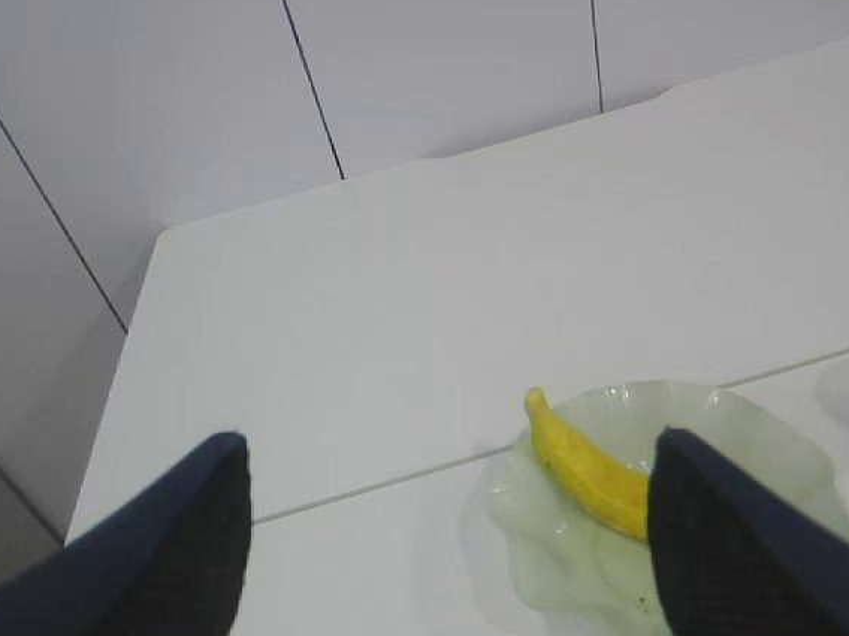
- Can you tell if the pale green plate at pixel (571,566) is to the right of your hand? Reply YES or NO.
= YES
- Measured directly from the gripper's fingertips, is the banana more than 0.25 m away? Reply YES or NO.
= YES
